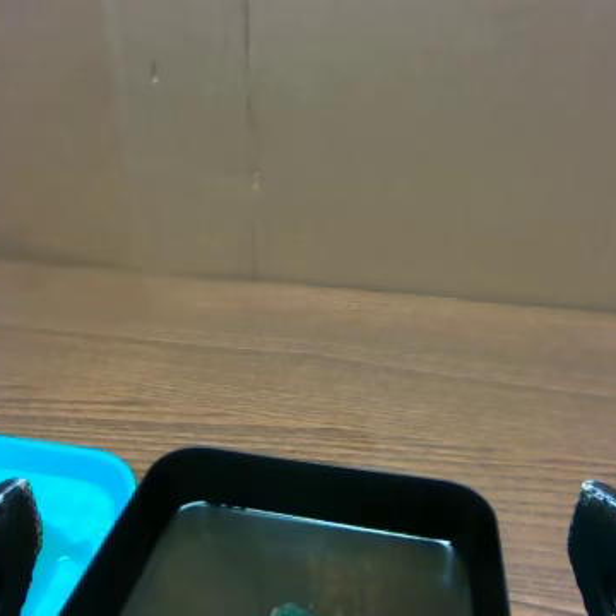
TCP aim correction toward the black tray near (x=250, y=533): left: 0.03 meters, then down: 0.18 meters
